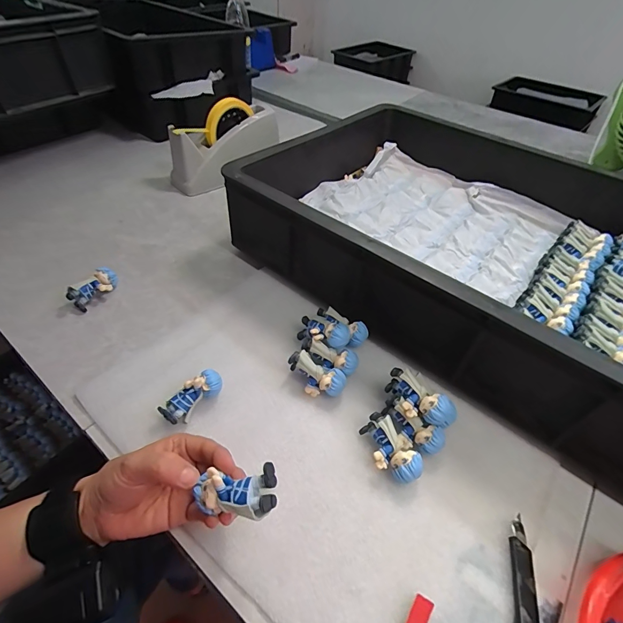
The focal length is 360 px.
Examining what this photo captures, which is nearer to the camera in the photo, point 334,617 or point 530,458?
point 334,617

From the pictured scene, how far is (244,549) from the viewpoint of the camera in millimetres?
284

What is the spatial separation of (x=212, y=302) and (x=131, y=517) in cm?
25.8

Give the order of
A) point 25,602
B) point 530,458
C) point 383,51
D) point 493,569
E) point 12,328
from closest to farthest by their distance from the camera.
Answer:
point 25,602 → point 493,569 → point 530,458 → point 12,328 → point 383,51

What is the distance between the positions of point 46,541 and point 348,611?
0.225 m

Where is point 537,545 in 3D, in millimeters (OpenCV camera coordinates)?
(186, 193, 297)

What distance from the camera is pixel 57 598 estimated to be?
0.249 m

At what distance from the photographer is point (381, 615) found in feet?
0.853

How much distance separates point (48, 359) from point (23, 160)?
0.546 metres

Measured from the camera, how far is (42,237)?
536 millimetres

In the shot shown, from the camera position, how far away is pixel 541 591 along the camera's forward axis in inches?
10.93

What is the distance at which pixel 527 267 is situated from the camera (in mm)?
494

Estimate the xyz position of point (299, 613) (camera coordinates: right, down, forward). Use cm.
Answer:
(-0.8, 21.7, 26.0)

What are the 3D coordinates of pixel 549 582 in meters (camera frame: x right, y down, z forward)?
(0.186, 0.211, 0.281)

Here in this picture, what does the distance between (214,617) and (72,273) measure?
2.678 feet

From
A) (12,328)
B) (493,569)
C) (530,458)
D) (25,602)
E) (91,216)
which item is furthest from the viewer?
(91,216)

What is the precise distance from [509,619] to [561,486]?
125 mm

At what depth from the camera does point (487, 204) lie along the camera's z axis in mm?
590

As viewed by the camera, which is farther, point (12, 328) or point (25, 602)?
point (12, 328)

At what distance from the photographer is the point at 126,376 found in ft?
1.257

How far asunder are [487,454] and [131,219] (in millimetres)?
581

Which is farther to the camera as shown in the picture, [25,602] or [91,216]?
[91,216]

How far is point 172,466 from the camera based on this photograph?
25.2 cm
